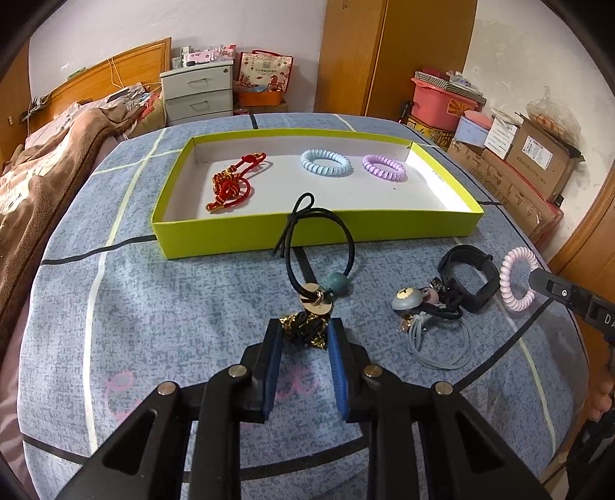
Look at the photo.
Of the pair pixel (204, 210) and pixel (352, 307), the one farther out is pixel (204, 210).
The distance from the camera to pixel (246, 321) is 12.9 cm.
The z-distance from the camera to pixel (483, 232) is 20.9 cm.
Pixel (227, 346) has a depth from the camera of 11.8 cm.
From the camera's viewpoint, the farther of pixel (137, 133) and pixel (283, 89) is pixel (283, 89).
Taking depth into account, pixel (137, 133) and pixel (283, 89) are 102.5 cm apart.
